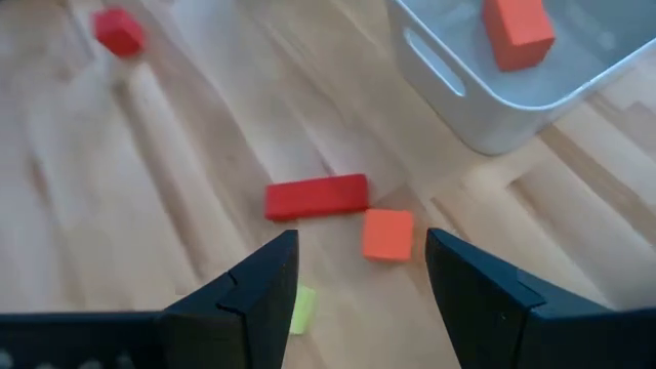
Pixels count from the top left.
(1) Tell me if the deep red bar near (315, 197) is nearer to the camera than 40cm.
Solution: Yes.
(2) Range to the orange cube near (387, 235) in cm?
Solution: Approx. 20.7cm.
(3) What depth does the camera see the surface at (456, 116) at in cm?
Solution: Approx. 23.1cm.
(4) What is the depth value of the yellow-green block near (302, 306) in cm?
Solution: Approx. 22.5cm.
(5) At what distance from the camera does the surface at (104, 35) appear in cm?
Solution: Approx. 30.6cm.
(6) What's the range from the camera to the surface at (153, 30) in cm?
Solution: Approx. 34.1cm.
(7) How much farther into the scene does the surface at (97, 105) lie than the surface at (518, 244) in cm?
Solution: Approx. 10.1cm.
(8) How far is the surface at (473, 240) from where the picture was taken in cm?
Solution: Approx. 22.7cm.
